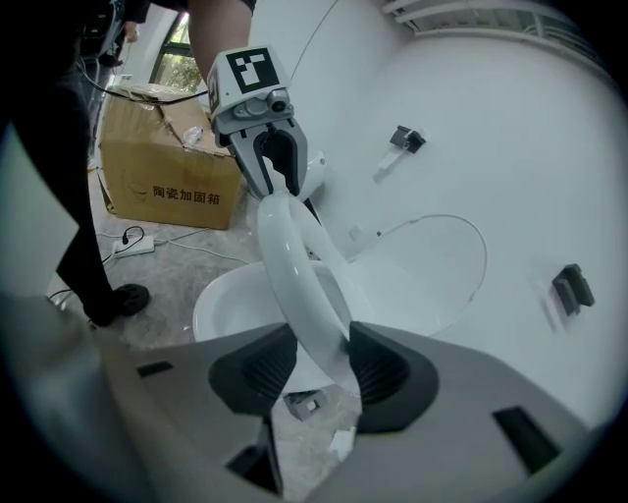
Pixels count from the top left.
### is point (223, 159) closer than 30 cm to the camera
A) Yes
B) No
B

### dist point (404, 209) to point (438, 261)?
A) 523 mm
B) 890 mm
A

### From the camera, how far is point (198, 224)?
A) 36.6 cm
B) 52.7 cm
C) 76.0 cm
C

